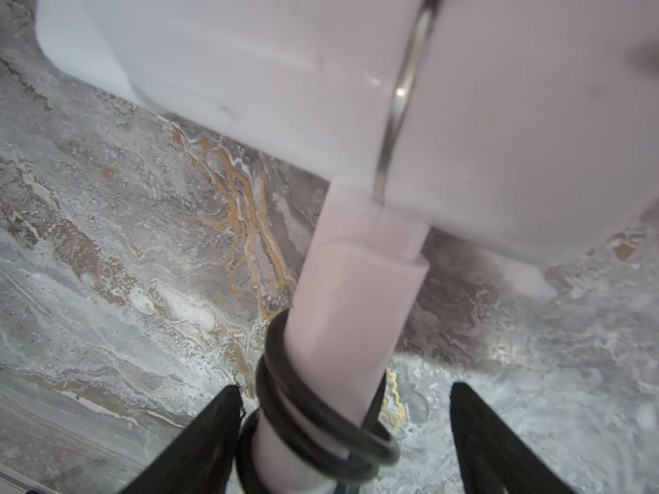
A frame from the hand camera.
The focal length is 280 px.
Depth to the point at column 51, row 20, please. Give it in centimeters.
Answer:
approx. 8.3 centimeters
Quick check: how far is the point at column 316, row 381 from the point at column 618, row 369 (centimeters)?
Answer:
approx. 11.2 centimeters
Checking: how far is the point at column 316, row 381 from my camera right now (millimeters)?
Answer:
approx. 76 millimeters
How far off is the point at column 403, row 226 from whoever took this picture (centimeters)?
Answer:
approx. 6.7 centimeters
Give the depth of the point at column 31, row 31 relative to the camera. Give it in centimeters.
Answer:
approx. 14.2 centimeters
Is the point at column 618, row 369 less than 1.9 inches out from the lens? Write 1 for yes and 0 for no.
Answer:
0
